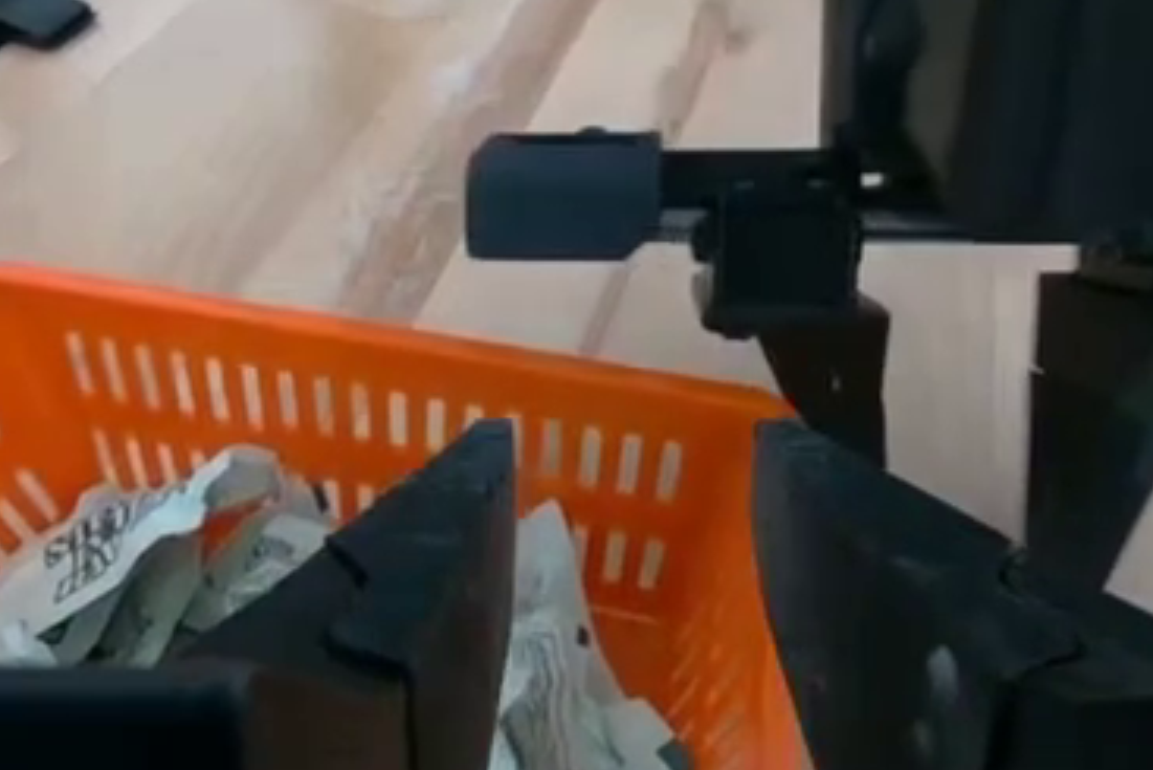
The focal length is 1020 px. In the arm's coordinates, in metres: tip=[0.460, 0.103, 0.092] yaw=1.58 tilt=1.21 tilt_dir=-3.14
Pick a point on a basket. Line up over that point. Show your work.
Basket: at (61, 385)
Spot straight below the gripper: (592, 747)
Gap right in the image ≈ -0.100 m
Gap up in the image ≈ 0.065 m
Image right, in the arm's axes = (cos(yaw), sin(yaw)) = (cos(1.58), sin(1.58)) = (-0.009, 1.000)
Image up, in the arm's axes = (-sin(yaw), cos(yaw)) = (-1.000, -0.009)
Move = gap right × image right + gap up × image up = -0.100 × (-0.009, 1.000) + 0.065 × (-1.000, -0.009) = (-0.064, -0.101) m
New position = tip + move = (0.460, 0.103) + (-0.064, -0.101) = (0.396, 0.002) m
Distance to move = √((-0.064)² + (-0.101)²) = 0.120 m
Lined up before moving (within 0.02 m)? 0.120 ≥ 0.02, so no
